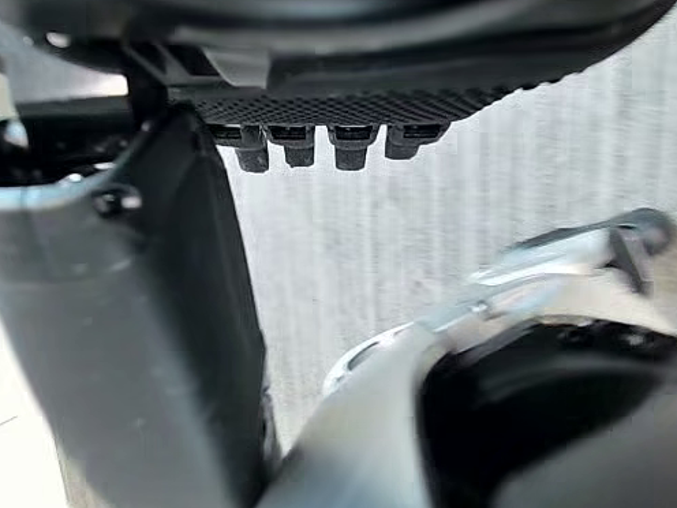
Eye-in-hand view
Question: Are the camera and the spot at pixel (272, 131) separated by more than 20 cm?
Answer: nope

